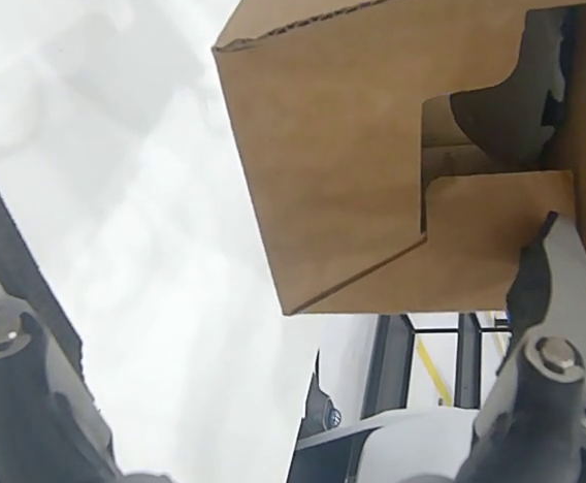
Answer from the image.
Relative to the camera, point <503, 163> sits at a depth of 14.1 centimeters.
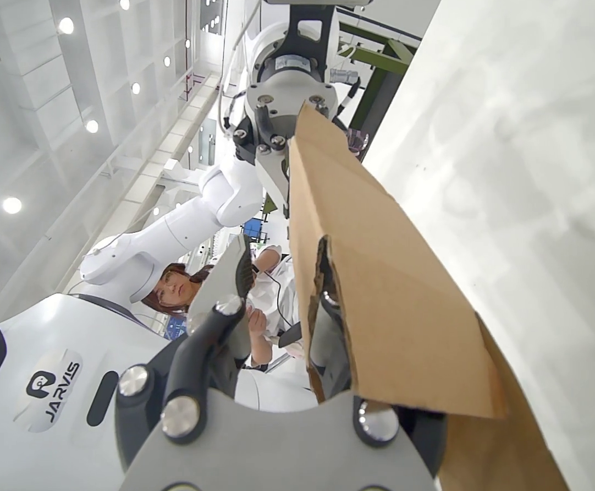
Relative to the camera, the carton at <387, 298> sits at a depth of 7.8 centimeters.
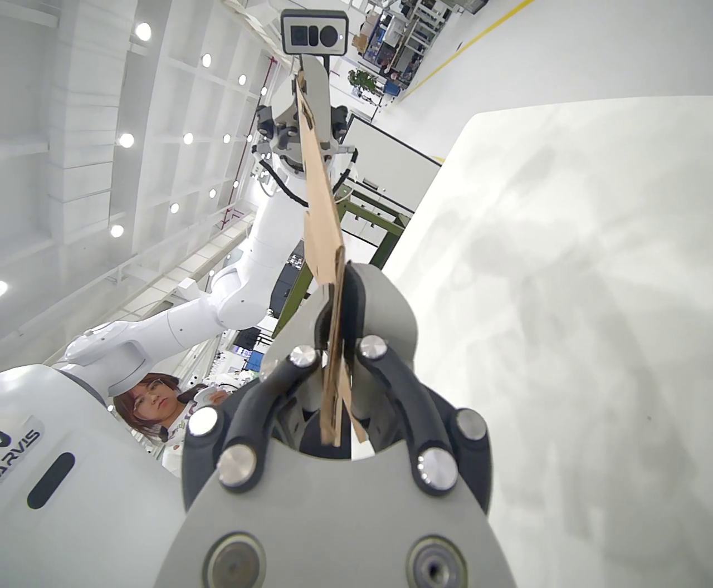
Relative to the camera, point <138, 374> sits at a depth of 49.8 centimeters.
